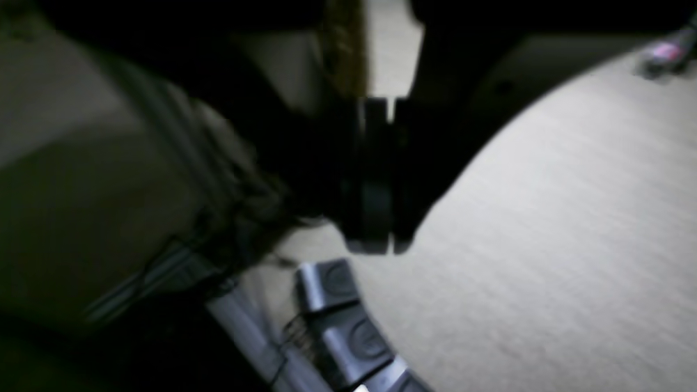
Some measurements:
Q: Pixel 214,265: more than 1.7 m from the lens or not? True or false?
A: False
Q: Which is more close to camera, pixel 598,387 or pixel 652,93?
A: Pixel 598,387 is nearer the lens.
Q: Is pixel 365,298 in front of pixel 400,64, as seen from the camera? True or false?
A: True
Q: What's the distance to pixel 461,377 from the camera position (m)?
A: Its depth is about 0.623 m.
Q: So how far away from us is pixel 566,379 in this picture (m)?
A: 0.605 m from the camera.
